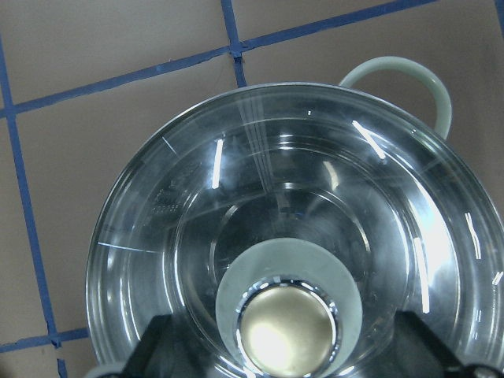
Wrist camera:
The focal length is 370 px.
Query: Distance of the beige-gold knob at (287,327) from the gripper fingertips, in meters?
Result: 0.012 m
